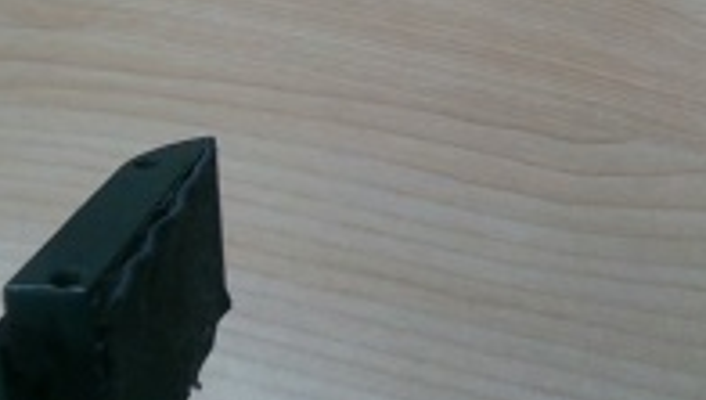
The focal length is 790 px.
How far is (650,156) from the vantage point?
0.181 metres

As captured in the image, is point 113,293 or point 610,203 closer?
point 113,293

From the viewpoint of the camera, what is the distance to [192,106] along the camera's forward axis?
8.10 inches

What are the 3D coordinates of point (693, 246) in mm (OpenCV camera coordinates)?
(74, 10, 166)

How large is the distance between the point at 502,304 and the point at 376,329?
27 mm

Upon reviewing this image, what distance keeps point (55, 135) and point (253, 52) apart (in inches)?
2.17

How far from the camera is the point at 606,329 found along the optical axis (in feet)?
0.516

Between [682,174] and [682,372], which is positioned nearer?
[682,372]

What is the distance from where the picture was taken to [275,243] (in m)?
0.178

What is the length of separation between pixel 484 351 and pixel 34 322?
106mm

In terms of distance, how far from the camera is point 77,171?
0.198 m

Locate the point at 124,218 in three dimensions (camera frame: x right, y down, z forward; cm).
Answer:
(-2.2, 0.2, 8.0)

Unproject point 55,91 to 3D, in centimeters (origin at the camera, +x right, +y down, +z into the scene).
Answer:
(-8.0, -2.9, 21.5)

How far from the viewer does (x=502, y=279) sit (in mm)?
167

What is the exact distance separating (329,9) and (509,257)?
9.5 cm

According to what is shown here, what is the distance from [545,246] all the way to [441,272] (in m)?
0.024

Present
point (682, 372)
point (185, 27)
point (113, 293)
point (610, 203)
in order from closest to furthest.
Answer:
point (113, 293), point (682, 372), point (610, 203), point (185, 27)

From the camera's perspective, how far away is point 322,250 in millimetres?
176

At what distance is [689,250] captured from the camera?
165 mm

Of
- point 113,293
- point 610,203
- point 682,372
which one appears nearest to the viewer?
point 113,293

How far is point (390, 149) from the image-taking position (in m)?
0.191

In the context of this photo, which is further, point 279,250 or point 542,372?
point 279,250

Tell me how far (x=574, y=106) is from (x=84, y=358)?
0.493ft
